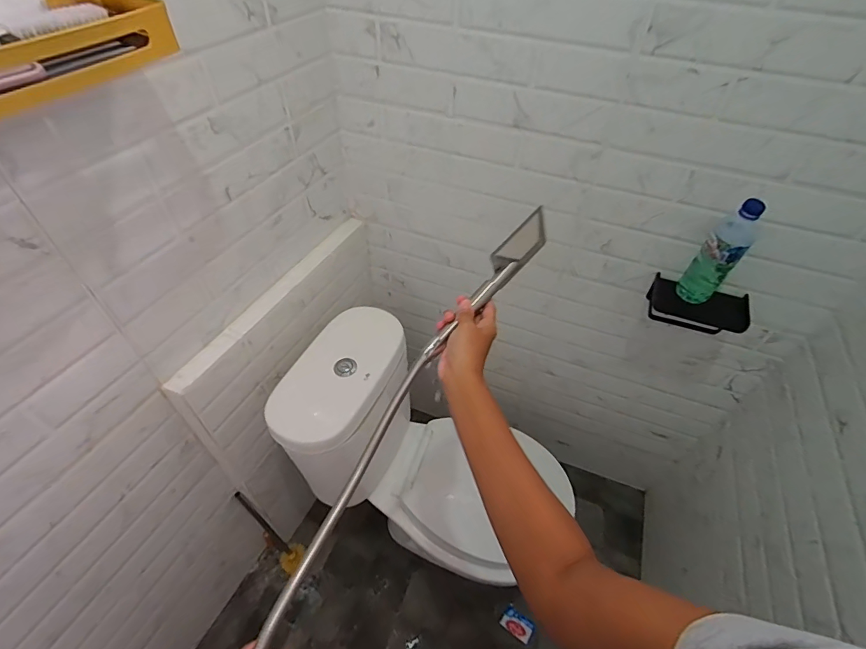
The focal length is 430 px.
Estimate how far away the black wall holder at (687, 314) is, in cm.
91.0
